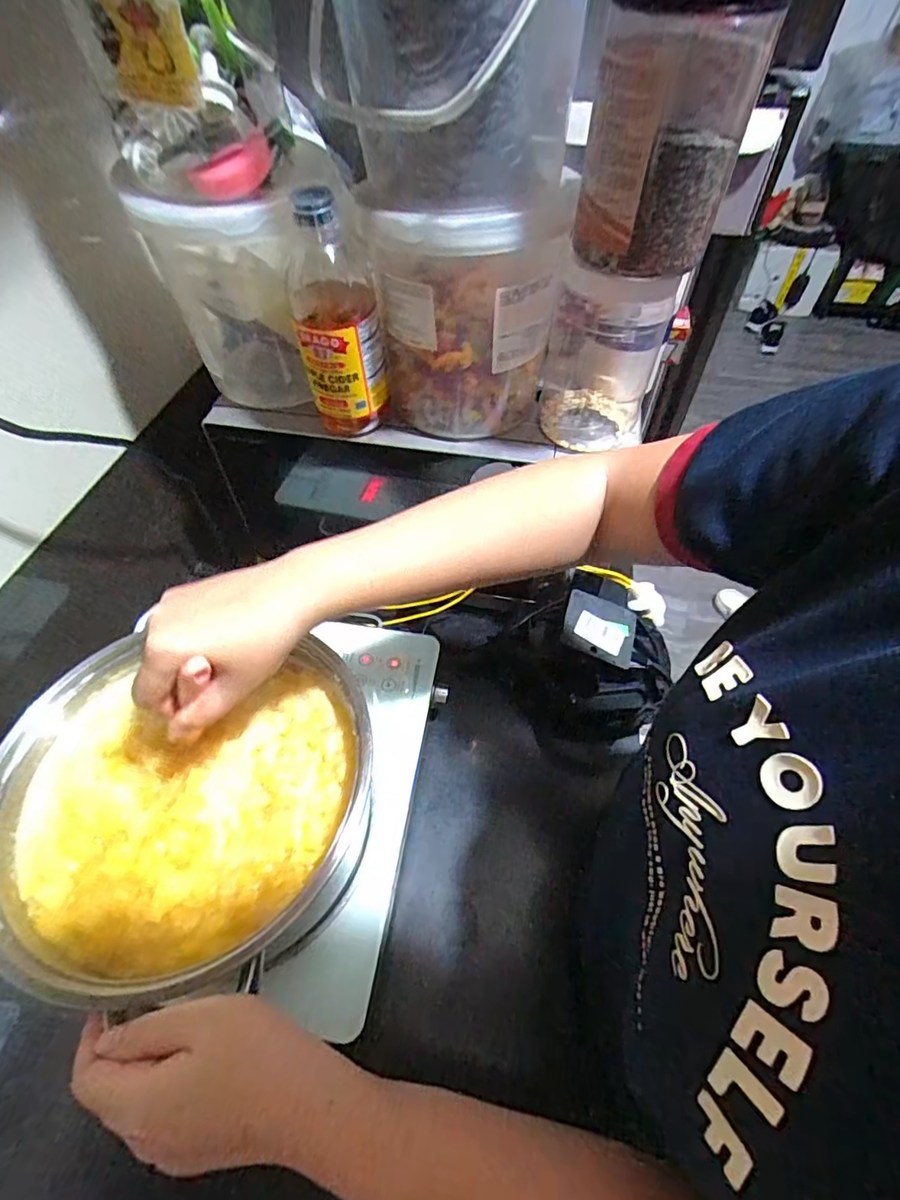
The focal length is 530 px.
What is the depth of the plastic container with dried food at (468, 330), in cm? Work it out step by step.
Edges: (471, 209), (471, 440)
Actual span ≈ 19.9 cm
Span in the image = 440 - 209 = 231 px
Distance from the camera = focal length · actual span / span in the image = 530 · 19.9 / 231 = 45.7 cm
